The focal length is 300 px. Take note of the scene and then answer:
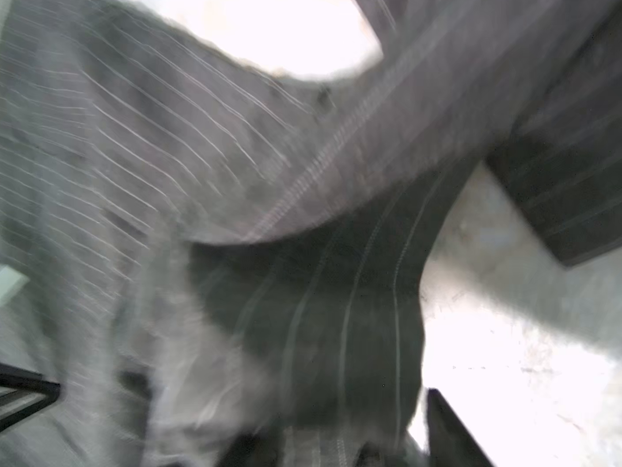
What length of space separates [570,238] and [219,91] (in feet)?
0.621

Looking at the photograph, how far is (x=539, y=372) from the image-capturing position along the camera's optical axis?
10.4cm

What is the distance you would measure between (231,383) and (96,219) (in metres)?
0.238

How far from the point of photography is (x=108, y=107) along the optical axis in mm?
236

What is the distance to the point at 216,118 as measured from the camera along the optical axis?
7.35 inches

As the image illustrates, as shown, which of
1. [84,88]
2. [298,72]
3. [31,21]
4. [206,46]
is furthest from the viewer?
[31,21]

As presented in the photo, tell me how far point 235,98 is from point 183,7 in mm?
75

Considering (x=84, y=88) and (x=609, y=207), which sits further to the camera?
(x=84, y=88)

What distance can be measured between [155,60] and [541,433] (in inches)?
11.19

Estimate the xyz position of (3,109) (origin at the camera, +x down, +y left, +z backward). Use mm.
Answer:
(-119, 311, -351)

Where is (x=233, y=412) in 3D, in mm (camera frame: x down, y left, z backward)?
(45, 20, -83)

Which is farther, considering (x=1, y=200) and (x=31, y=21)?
(x=1, y=200)

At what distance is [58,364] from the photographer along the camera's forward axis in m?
0.315

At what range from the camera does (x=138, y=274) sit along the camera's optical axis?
0.767ft

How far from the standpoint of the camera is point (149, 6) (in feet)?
0.717

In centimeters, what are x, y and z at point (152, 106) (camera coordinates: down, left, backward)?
(-7.9, 10.3, -21.4)

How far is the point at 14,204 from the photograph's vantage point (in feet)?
1.144

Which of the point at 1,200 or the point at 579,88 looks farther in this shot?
the point at 1,200

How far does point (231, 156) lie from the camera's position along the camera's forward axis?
180mm

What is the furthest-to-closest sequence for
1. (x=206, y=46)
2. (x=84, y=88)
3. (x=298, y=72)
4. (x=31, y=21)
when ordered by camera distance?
(x=31, y=21)
(x=84, y=88)
(x=206, y=46)
(x=298, y=72)

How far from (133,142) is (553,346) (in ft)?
0.863

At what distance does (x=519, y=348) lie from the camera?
0.352ft

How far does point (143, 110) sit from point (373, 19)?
164 mm
